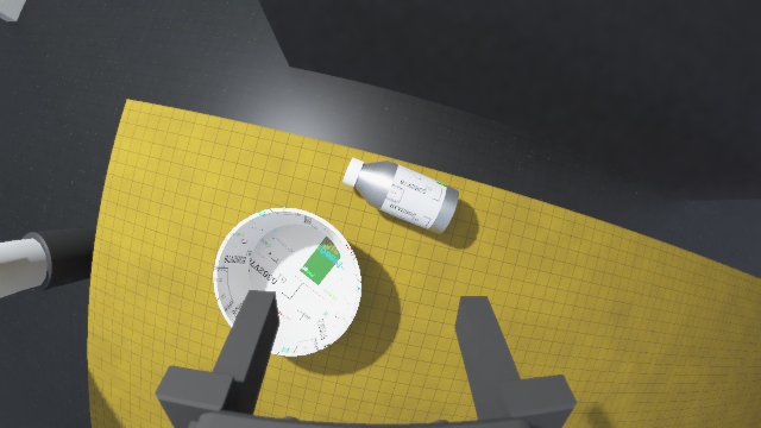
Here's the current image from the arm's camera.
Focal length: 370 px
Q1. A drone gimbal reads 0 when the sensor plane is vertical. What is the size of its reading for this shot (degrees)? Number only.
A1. 86

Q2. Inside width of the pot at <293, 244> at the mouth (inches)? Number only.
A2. 5.7

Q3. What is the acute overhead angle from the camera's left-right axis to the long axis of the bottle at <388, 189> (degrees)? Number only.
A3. 22

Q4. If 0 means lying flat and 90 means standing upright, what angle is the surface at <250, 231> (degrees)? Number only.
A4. 77

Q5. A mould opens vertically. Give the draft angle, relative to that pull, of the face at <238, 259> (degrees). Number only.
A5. 15

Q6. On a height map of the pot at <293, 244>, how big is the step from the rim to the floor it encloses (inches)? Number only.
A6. 2.6

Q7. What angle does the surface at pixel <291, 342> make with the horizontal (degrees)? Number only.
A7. 79

